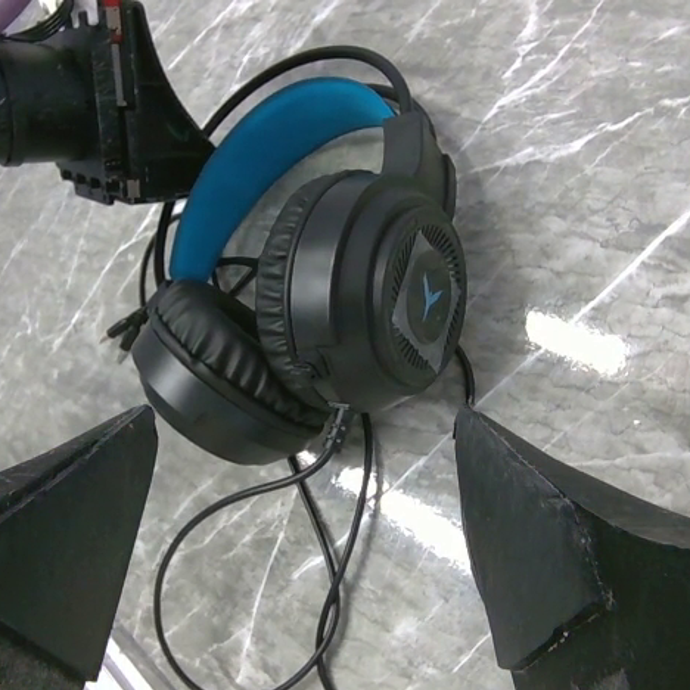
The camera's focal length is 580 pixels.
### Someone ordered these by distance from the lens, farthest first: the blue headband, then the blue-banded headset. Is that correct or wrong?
correct

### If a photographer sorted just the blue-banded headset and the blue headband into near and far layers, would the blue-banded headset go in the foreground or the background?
the foreground

